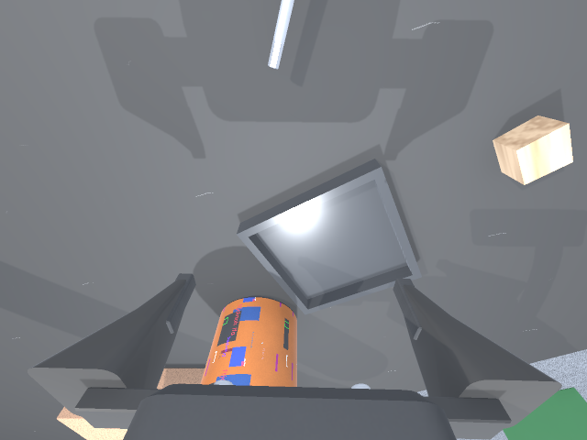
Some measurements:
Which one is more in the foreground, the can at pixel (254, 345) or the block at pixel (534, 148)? The block
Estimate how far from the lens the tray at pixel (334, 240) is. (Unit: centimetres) 18.2 cm
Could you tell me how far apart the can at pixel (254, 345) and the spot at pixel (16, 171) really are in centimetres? 19.5 cm
